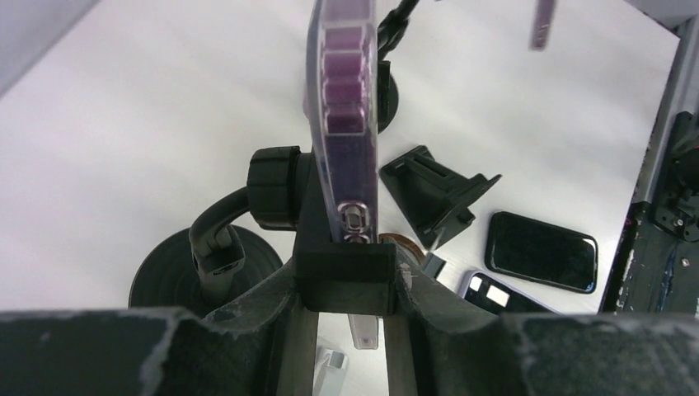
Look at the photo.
Sweeping sideways from the photo's centre, which direction gets you to the edge without ever passing the black round-based pole stand at (166, 280), right or left?
right

Is the black round-based pole stand at (166, 280) closest to the left or right edge of the photo?
left

